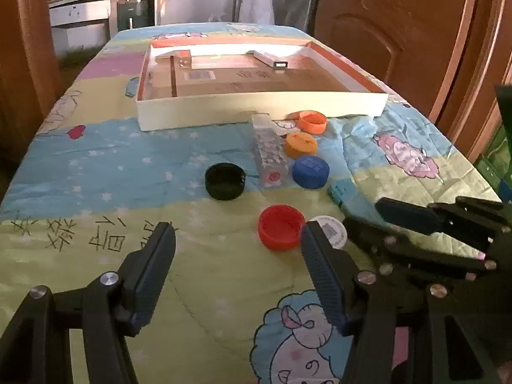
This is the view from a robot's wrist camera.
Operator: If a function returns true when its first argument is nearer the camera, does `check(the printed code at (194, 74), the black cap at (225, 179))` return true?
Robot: no
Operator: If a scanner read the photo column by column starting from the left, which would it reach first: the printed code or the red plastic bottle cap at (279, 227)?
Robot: the printed code
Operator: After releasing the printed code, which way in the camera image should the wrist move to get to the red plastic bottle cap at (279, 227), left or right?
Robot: right
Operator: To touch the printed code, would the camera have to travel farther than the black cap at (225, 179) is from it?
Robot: yes
